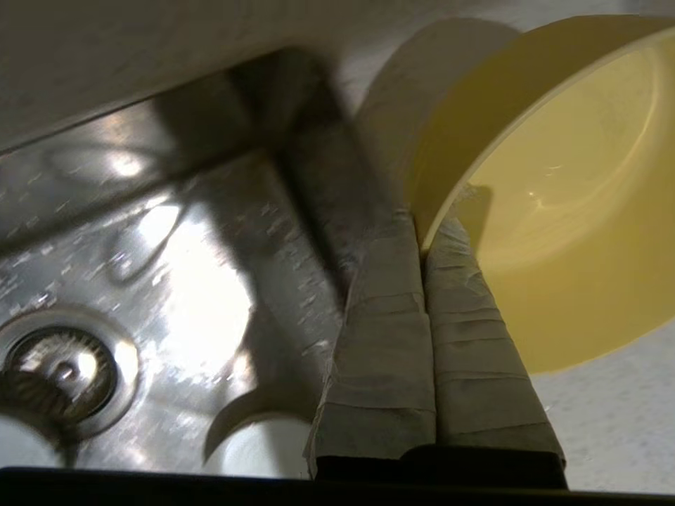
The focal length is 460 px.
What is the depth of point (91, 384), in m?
0.390
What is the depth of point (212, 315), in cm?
41.2
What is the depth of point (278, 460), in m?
0.414
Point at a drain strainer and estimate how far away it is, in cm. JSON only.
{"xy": [61, 343], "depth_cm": 38.1}
